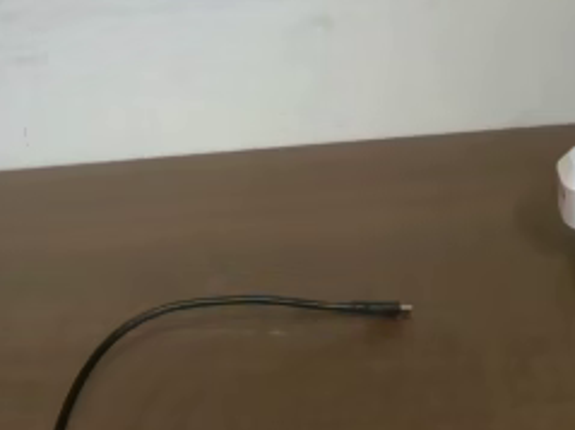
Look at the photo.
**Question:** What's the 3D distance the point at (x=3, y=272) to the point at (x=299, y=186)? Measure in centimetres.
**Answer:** 21.0 cm

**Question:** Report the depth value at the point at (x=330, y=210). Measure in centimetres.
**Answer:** 53.6 cm

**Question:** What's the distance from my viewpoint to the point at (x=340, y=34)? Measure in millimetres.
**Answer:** 590 mm

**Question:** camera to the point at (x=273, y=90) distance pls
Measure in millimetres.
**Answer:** 620 mm

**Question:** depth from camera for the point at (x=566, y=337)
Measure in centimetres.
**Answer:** 37.6 cm

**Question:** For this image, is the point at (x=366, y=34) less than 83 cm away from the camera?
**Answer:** yes

